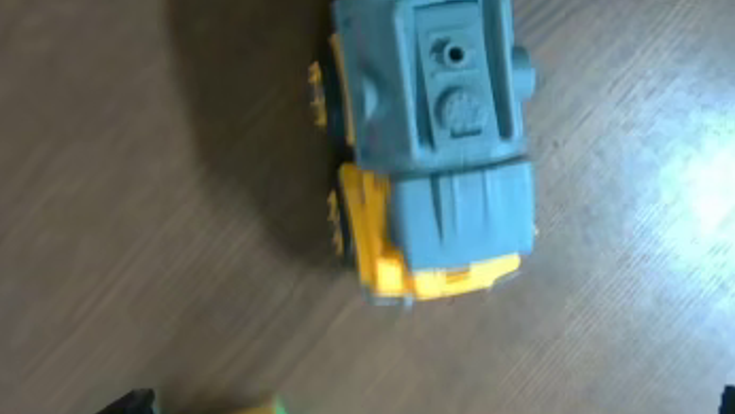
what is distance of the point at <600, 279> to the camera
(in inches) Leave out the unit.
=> 10.7
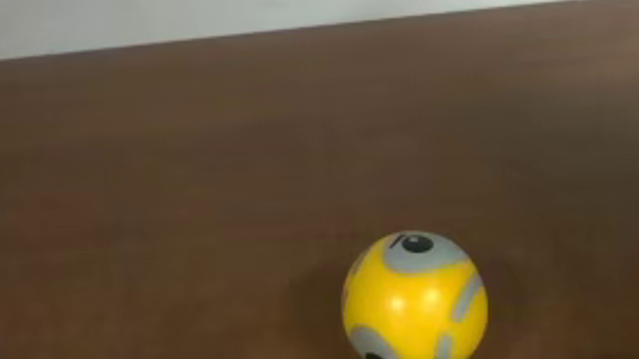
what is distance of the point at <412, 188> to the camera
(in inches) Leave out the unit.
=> 16.2
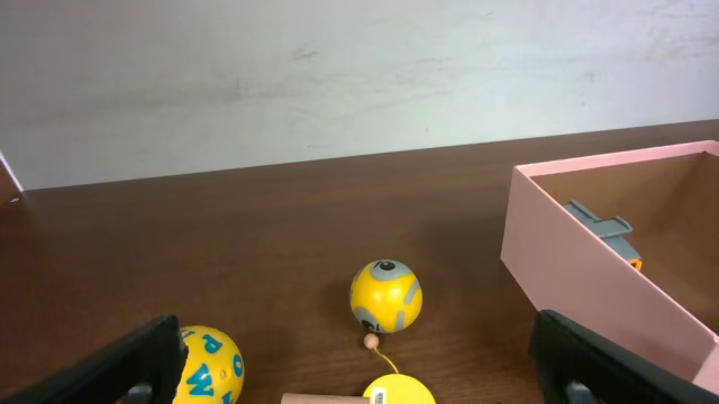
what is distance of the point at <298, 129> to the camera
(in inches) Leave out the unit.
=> 23.4
